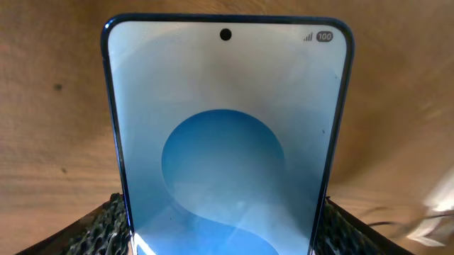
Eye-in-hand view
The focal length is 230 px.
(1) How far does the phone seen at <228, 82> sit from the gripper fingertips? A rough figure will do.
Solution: About 5 centimetres.
